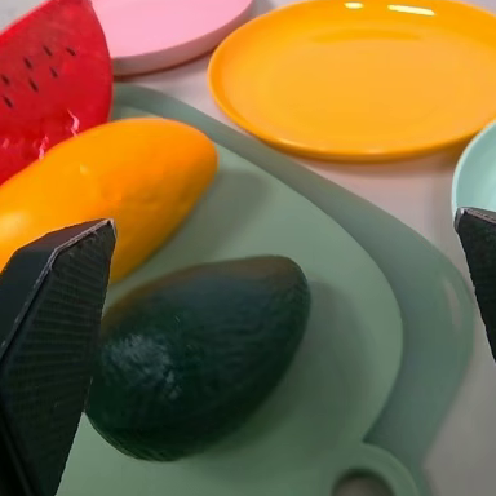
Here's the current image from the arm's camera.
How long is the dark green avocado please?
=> The longest visible dimension of the dark green avocado is 0.077m.
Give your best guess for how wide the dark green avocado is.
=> The real width of the dark green avocado is roughly 0.050m.
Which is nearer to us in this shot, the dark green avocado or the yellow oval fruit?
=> When the dark green avocado and the yellow oval fruit are compared by distance to the camera, the closer is the dark green avocado.
